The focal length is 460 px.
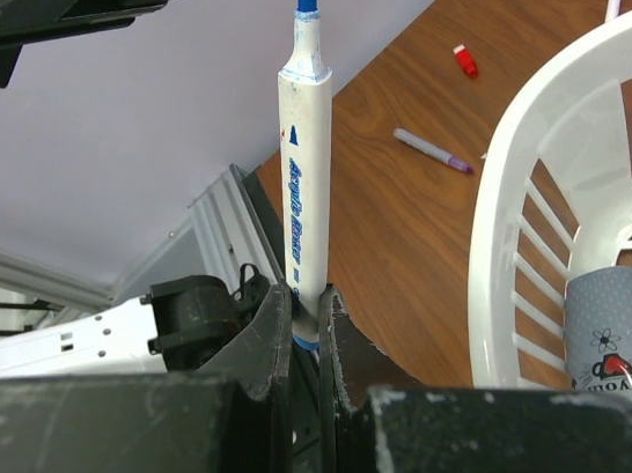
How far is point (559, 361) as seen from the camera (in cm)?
27.7

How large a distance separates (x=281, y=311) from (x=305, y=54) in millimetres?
61

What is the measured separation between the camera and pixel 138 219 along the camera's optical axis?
0.66m

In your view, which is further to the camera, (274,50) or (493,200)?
(274,50)

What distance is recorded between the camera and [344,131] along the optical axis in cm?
55.2

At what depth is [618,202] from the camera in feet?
1.05

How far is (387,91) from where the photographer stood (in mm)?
535

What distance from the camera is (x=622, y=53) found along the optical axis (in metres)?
0.23

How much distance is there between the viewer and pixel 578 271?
0.32 meters

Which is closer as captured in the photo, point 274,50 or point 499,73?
point 499,73

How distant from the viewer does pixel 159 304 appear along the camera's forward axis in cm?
37.4

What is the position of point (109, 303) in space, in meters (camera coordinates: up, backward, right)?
(-0.105, -0.704, -0.323)

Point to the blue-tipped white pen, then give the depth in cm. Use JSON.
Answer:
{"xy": [305, 165], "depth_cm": 10.9}

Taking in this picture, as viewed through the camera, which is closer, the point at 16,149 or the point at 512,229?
the point at 512,229

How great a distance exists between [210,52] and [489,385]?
564mm

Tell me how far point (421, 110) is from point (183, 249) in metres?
0.38

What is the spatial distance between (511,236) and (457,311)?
160mm

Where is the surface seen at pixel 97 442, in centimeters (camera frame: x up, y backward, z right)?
(-1.4, -3.1, -1.5)
